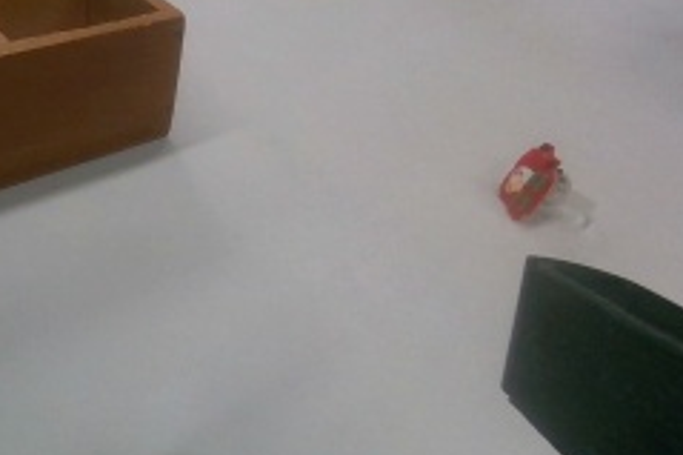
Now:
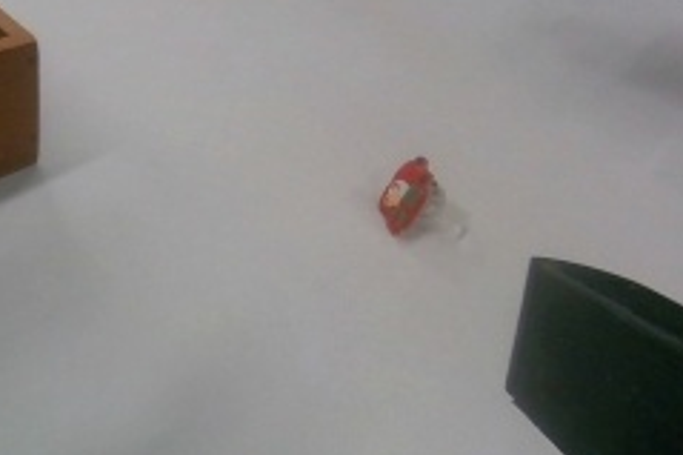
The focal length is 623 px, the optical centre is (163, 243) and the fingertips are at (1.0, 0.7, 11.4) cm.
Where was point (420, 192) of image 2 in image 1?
[545, 177]
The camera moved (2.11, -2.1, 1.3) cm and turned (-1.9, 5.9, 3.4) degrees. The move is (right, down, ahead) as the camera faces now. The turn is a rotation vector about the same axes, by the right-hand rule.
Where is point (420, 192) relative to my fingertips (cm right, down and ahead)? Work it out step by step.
Same point in image 1: (545, 177)
Lens distortion: small
With the camera's turn undone = (545, 177) rotated by (1.9, -5.9, -3.4) degrees = (458, 141)
Parallax in y = 141 - 192 = -51 px
Pixels from centre = 141 - 243 = -102 px
Depth = (focal length * move down - pixels from centre * move ahead) / parallax = (623 * (-2.1) - (-102) * 1.3) / (-51) = (-1308.3 - (-132.6)) / (-51) = -1175.7 / (-51) = 23.1 cm
Right of the camera = (x - centre x) * depth / focal length = (420 - 163) * 23.1 / 623 = 9.5 cm
Down from the camera = (y - centre y) * depth / focal length = (192 - 243) * 23.1 / 623 = -1.9 cm
From the fingertips = (right, down, depth) - fingertips = (9.5, -1.9, 23.1) - (1.0, 0.7, 11.4) = (8.5, -2.6, 11.7) cm
Between the fingers? no
